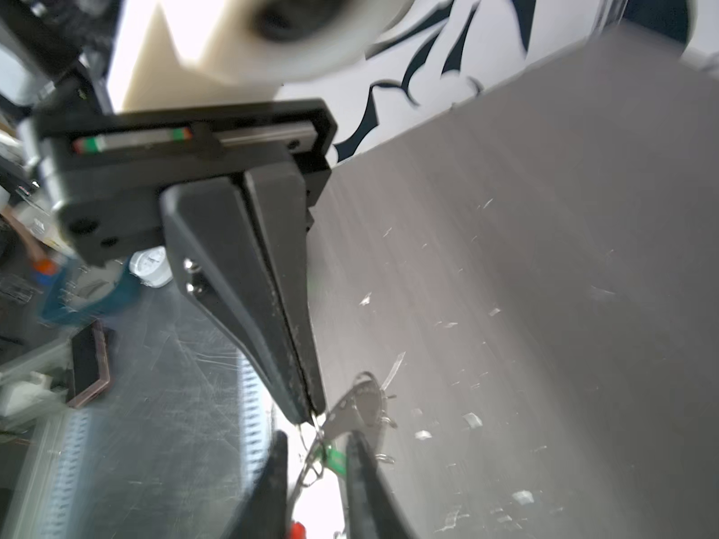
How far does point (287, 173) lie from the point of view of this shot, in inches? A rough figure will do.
Point (287, 173) sits about 4 in away.
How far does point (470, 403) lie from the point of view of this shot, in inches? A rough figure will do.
Point (470, 403) sits about 15 in away.
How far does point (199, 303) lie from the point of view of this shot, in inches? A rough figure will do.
Point (199, 303) sits about 5 in away.
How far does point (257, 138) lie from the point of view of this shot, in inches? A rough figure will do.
Point (257, 138) sits about 4 in away.
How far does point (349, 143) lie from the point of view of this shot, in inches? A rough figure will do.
Point (349, 143) sits about 28 in away.
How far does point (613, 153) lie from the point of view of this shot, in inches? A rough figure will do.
Point (613, 153) sits about 20 in away.
